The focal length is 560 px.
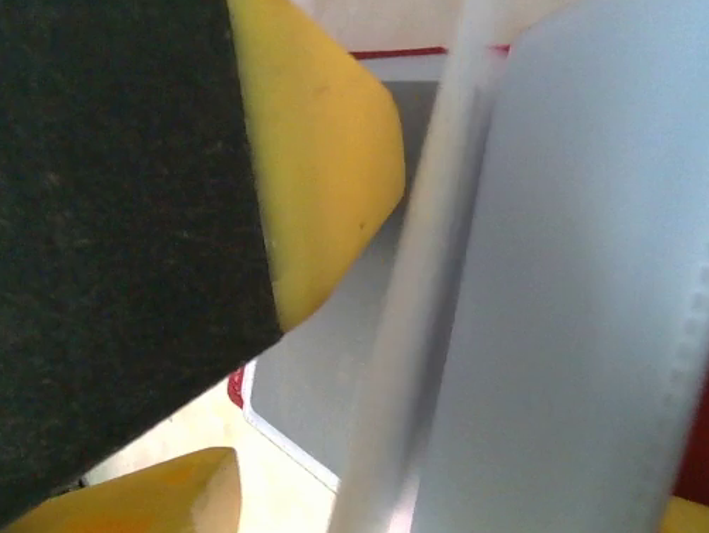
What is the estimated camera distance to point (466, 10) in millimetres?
117

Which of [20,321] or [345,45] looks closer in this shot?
[20,321]

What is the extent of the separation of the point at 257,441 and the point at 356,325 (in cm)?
7.4

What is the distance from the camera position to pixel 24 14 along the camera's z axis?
45mm

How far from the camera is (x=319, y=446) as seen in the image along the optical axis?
12.7 cm

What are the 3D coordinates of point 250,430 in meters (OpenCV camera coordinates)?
(-0.033, 0.052, 0.175)

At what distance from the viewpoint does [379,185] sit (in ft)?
0.24

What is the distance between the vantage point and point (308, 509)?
151mm

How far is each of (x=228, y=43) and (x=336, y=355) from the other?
0.08 meters

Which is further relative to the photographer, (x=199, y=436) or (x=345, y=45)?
(x=199, y=436)

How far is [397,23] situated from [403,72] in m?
0.03

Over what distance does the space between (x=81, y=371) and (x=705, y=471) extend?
8.0cm

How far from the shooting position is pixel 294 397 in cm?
13.6

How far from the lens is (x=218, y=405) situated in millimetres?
193

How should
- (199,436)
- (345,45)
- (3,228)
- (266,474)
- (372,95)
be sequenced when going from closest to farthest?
(3,228) → (372,95) → (345,45) → (266,474) → (199,436)

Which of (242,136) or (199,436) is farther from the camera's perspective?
(199,436)

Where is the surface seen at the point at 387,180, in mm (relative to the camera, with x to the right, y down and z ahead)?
(5, -12, 77)

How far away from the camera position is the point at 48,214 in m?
0.05

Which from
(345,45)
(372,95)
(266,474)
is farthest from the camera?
(266,474)

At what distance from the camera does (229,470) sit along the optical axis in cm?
8.8

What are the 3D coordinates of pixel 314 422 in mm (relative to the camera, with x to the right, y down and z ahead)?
(-9, 36, 130)

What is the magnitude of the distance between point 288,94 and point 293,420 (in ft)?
0.32
